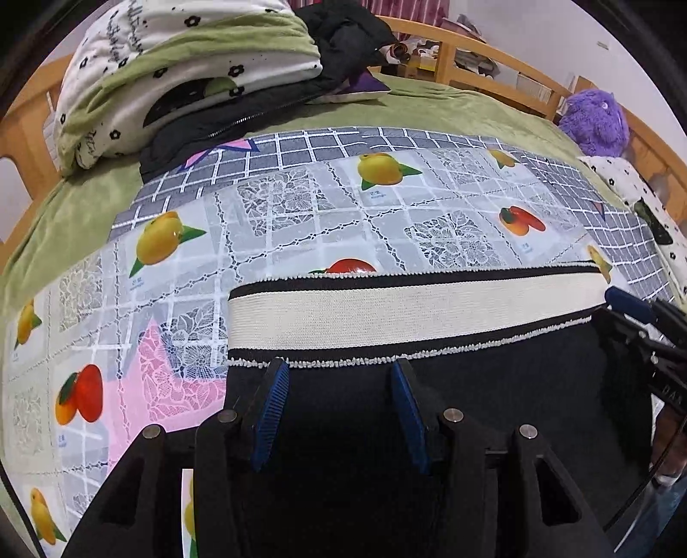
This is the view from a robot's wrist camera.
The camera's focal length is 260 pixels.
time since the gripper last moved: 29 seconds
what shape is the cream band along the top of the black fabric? it's a long, narrow strip.
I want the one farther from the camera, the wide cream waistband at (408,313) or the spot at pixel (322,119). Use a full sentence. Between the wide cream waistband at (408,313) and the spot at pixel (322,119), the greater distance from the camera belongs to the spot at pixel (322,119).
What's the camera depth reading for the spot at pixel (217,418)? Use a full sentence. The z-distance from the camera to the spot at pixel (217,418) is 0.071 meters.
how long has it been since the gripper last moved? it's been 29 seconds.
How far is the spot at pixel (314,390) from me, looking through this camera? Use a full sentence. The spot at pixel (314,390) has a depth from the camera of 0.113 meters.
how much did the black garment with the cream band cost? can't tell from the photo
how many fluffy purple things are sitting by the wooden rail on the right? there's one.
